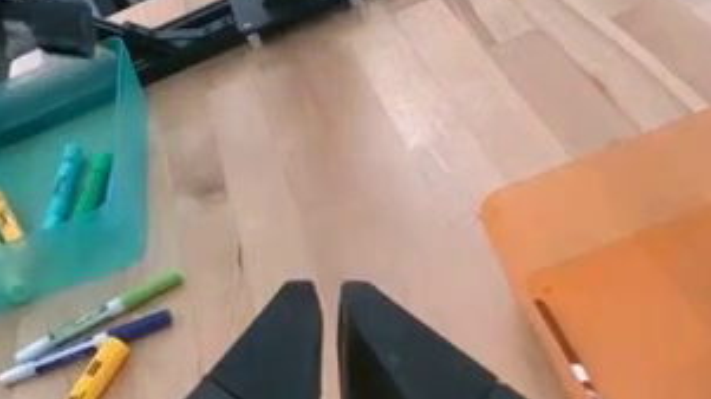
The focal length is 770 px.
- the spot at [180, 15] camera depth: 33.7 inches
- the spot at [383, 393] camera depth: 3.3 inches
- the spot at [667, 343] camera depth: 16.7 inches
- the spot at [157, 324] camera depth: 20.9 inches
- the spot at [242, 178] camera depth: 24.6 inches
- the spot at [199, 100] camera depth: 28.6 inches
